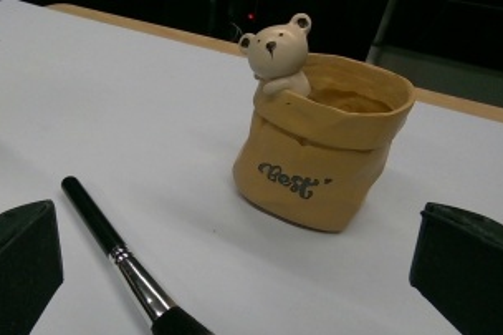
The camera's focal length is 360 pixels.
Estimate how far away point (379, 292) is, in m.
0.18
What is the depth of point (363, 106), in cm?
21.0
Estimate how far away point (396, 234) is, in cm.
21.0
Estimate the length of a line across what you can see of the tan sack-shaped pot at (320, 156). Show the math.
True size ≈ 9.9 cm
Edges: (250, 203), (341, 56)
Size in pixels = √((341 − 250)² + (203 − 56)²) = 173 px
